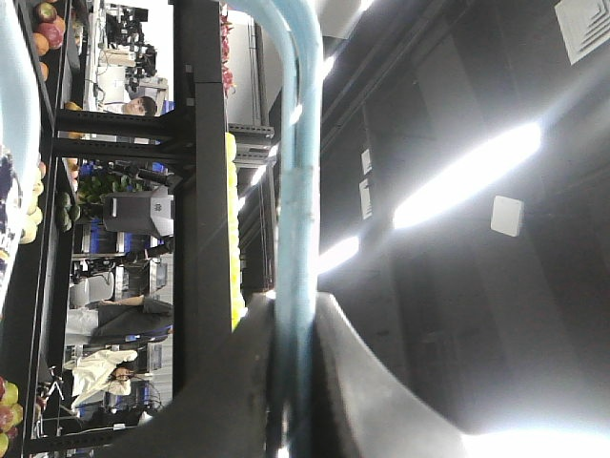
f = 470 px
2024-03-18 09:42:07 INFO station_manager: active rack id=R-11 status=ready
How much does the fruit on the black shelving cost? The photo doesn't show a price, so I can't tell.
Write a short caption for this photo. Sideways view of produce shelves and ceiling lights
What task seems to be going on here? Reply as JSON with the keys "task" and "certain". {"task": "possibly handling produce at a shelf display", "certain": false}
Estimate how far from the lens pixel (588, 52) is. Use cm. 312.7
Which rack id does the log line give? R-11
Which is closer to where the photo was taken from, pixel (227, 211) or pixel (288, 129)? pixel (288, 129)
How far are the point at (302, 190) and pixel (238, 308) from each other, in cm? 151.8
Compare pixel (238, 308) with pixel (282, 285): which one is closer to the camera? pixel (282, 285)
